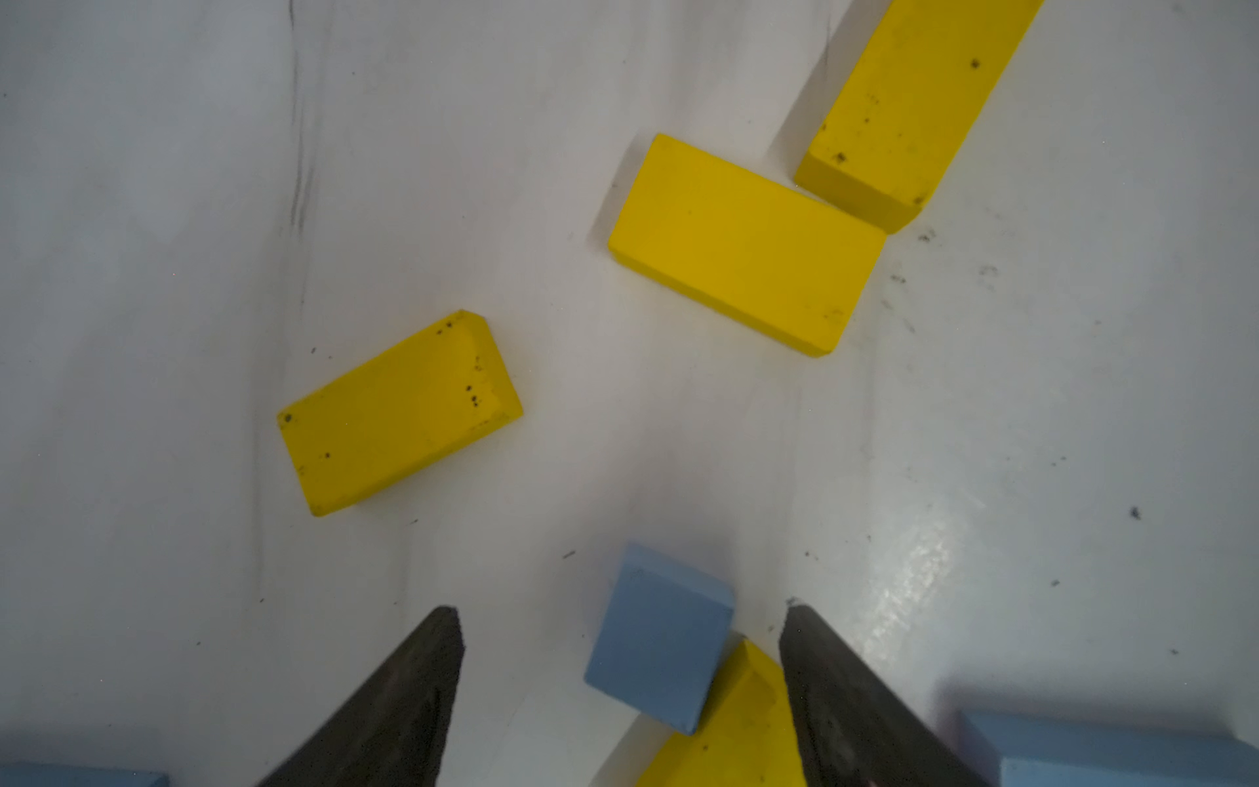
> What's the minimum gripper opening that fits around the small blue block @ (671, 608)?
2.9 centimetres, roughly.
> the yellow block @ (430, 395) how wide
Maybe 3.0 centimetres.
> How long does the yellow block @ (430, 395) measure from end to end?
About 6.2 centimetres.
